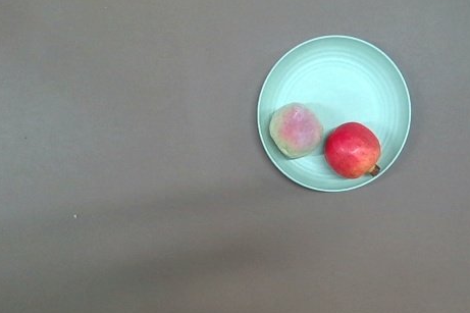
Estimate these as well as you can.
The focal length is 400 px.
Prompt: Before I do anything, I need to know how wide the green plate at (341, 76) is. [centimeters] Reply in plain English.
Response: Looks like 22.6 cm.

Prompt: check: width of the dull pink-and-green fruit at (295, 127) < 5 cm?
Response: No.

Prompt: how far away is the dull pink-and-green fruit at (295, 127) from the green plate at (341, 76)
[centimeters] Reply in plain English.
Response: The distance is about 12.1 cm.

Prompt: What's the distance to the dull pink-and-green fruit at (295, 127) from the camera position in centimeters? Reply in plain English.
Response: 53.6 cm, roughly.

